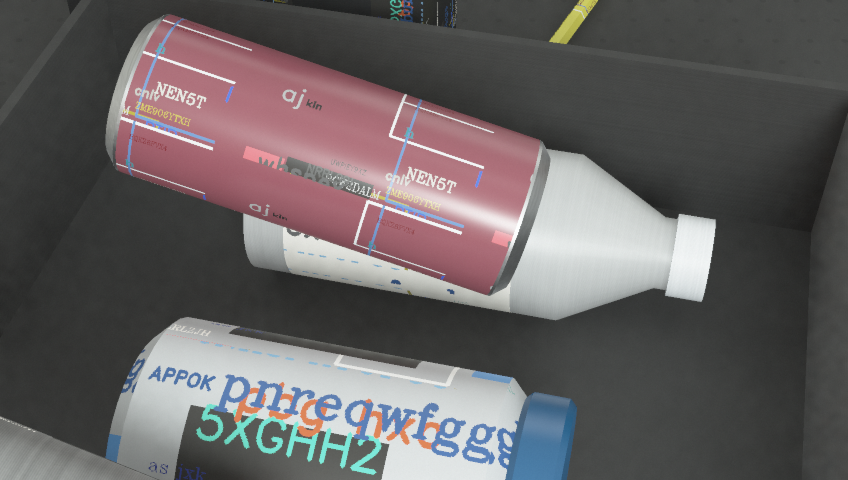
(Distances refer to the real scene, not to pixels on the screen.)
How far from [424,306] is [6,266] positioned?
6.12 inches

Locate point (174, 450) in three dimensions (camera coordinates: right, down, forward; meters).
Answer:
(-0.070, 0.059, 0.356)

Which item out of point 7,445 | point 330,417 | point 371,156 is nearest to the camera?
point 7,445

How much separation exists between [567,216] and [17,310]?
0.694 ft

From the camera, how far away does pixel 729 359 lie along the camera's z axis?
0.463 m

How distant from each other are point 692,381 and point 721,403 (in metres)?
0.013

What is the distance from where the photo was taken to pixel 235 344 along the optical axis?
0.375 metres

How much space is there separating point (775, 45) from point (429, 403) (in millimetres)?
324

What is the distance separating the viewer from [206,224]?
0.512 meters

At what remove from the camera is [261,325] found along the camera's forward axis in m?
0.475

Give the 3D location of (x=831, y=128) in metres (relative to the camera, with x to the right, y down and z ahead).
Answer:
(0.151, -0.041, 0.471)

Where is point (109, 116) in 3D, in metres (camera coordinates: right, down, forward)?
(-0.096, -0.038, 0.387)

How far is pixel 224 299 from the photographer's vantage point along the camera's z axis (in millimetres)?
484

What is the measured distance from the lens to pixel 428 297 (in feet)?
1.530

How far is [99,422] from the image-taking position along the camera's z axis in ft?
1.456

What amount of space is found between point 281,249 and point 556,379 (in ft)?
0.361

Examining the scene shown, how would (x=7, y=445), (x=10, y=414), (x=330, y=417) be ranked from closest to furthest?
(x=7, y=445) → (x=330, y=417) → (x=10, y=414)

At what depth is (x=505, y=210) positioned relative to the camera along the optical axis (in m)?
0.384

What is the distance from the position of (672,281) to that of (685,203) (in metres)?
0.076

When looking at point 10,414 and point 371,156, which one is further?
point 10,414

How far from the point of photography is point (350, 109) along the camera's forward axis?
38.7cm

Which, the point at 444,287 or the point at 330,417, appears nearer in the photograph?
the point at 330,417
